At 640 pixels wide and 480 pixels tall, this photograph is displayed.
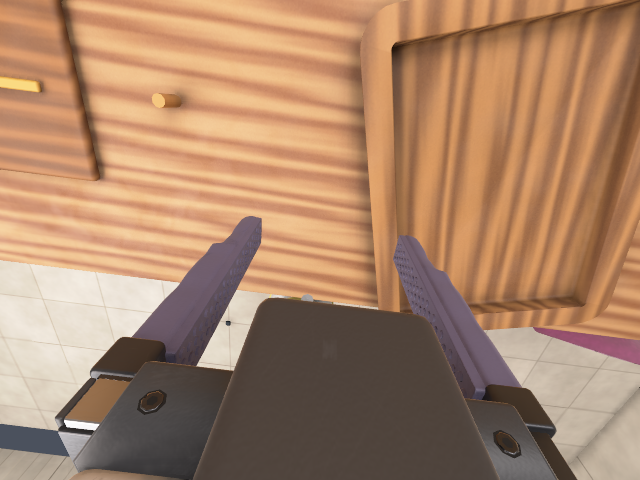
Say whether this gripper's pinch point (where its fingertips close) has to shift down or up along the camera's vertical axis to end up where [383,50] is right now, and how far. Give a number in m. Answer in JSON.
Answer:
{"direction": "up", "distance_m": 0.156}

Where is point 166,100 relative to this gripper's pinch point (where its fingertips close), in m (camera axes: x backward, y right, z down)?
(-0.086, -0.145, -0.126)

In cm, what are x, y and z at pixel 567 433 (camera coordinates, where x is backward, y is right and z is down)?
(-157.2, 138.6, 108.4)

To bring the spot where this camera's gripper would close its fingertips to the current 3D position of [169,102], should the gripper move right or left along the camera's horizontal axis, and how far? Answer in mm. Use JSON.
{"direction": "left", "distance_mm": 145}

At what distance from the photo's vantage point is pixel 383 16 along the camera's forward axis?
0.222m

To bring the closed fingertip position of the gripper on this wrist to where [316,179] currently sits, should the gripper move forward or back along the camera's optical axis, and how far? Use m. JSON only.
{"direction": "forward", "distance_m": 0.138}

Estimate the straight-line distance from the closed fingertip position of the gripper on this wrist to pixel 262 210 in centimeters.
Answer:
17.5

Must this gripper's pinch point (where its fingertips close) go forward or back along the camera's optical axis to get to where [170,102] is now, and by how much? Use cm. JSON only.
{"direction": "forward", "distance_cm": 9.3}

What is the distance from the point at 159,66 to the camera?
267 mm

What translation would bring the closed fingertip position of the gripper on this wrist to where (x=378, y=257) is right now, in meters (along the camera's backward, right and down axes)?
(-0.147, 0.060, 0.020)

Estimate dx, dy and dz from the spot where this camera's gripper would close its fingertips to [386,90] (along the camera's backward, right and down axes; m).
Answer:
(-0.076, 0.053, -0.129)

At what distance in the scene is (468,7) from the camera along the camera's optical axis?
0.713 feet

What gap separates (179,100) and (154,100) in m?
0.028

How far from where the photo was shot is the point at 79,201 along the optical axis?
33.2cm

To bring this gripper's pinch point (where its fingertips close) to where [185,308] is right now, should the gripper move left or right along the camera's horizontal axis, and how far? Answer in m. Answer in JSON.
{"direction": "left", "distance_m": 0.048}

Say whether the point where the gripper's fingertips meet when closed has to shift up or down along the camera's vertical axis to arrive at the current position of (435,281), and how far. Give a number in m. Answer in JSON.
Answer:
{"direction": "down", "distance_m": 0.019}

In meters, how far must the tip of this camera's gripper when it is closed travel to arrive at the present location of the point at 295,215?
0.163

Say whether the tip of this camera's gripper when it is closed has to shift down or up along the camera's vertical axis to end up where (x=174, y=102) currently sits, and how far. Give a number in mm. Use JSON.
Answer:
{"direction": "up", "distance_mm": 131}
